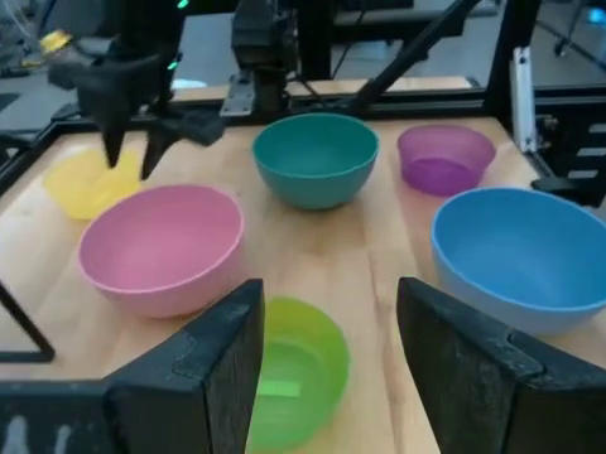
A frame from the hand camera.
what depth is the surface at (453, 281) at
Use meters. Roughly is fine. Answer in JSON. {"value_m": 0.32}
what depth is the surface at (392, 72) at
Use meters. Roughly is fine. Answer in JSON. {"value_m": 0.62}
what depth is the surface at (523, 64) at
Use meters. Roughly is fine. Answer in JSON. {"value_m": 0.59}
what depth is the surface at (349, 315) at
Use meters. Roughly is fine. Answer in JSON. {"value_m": 0.37}
